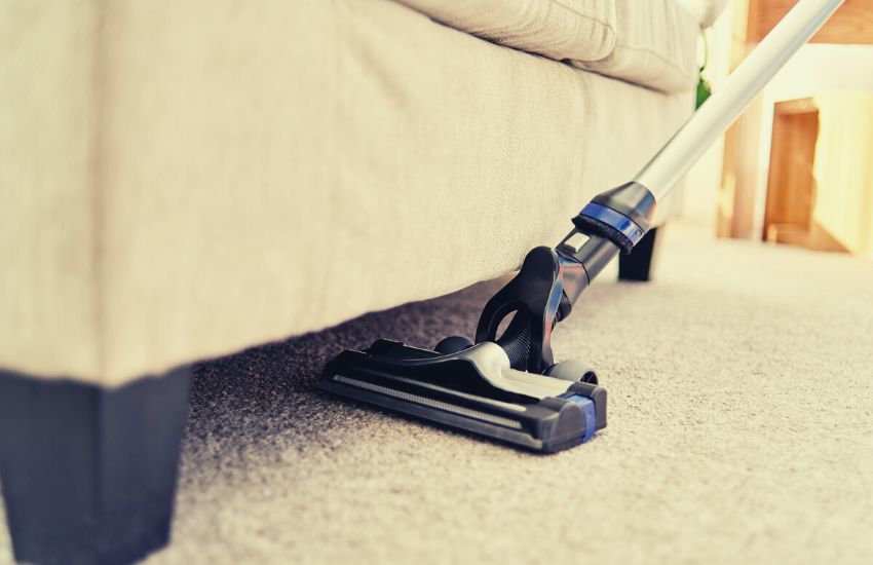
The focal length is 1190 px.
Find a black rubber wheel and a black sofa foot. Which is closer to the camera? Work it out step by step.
Black rubber wheel: at (573, 371), depth ≈ 102.1 cm
Black sofa foot: at (640, 259), depth ≈ 185.5 cm
Depths: 102.1 < 185.5
Closer to the camera: black rubber wheel
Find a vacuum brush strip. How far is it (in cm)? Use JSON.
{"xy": [429, 402], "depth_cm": 97.8}
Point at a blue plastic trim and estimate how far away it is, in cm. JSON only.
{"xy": [613, 220], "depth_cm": 111.2}
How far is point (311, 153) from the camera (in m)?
0.825
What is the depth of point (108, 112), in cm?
70.7
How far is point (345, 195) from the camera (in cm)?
86.3
